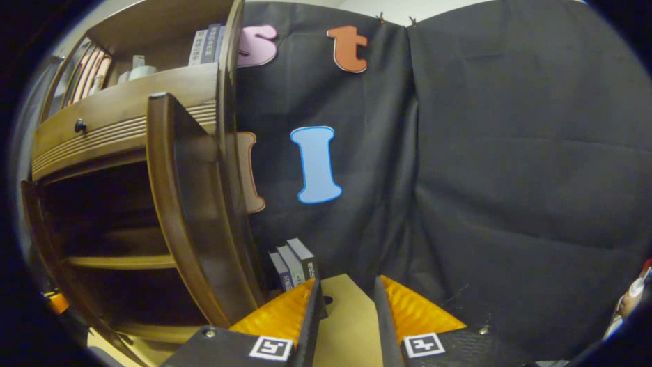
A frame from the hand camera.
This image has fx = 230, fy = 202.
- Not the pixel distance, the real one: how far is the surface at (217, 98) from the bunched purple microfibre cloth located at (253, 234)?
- Not in the image
- I need to know: is the surface at (377, 108) over 1200 millimeters from the camera? Return a boolean.
- False
- Locate the black cloth wall with one point.
- (525, 176)
